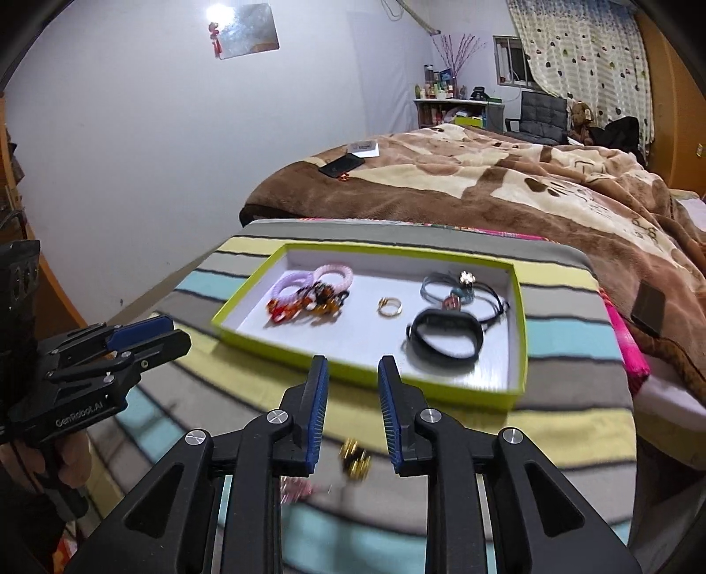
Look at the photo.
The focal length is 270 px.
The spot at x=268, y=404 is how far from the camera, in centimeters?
Roughly 20.8 centimeters.
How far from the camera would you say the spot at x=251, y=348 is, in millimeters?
Looks like 241 millimeters.
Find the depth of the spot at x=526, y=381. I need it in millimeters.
It's roughly 181 millimeters from the lens.
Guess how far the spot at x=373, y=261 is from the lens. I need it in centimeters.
Depth: 31.4 centimeters.
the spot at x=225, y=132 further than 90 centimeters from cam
yes
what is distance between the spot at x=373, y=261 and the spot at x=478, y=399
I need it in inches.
Best guess: 7.8 inches.
